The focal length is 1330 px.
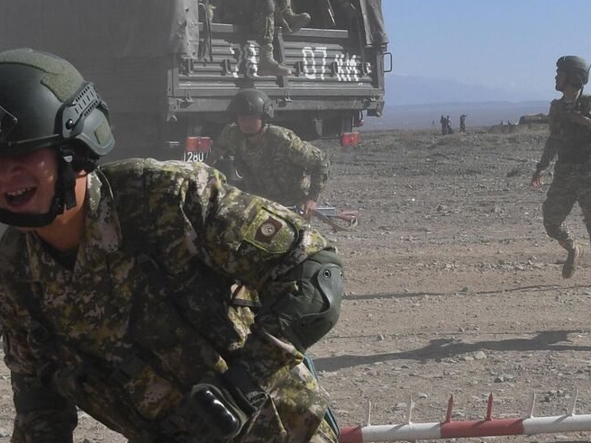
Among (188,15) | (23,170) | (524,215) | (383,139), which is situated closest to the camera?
(23,170)

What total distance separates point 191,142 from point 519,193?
9429 millimetres

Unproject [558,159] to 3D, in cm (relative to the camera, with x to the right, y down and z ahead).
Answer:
(205, -48, 1033)

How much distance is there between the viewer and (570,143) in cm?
1023

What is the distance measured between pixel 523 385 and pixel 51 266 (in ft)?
14.4

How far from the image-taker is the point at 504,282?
9.95 m

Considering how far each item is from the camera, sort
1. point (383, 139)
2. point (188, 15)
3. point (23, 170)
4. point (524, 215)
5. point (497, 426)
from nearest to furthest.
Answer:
point (23, 170)
point (497, 426)
point (188, 15)
point (524, 215)
point (383, 139)

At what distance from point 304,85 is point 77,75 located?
739 centimetres

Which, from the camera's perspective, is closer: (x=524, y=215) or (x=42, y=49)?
(x=42, y=49)

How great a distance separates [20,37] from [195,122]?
1303 mm

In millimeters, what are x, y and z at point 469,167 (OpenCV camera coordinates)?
(3049, -953, 23156)

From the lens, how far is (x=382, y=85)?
10.6 m

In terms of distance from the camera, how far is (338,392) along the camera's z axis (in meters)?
6.56

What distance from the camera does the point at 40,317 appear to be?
2.59 metres

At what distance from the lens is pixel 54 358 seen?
2630 mm

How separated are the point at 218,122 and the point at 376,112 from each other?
1.94m

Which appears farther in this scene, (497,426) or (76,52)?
(76,52)

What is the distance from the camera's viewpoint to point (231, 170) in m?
9.18

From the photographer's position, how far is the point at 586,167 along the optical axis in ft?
33.2

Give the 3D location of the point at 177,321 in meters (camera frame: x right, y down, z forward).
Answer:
(-0.22, 0.18, 2.47)

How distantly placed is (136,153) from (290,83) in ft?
4.45

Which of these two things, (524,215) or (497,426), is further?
(524,215)

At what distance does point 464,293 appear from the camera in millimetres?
9497
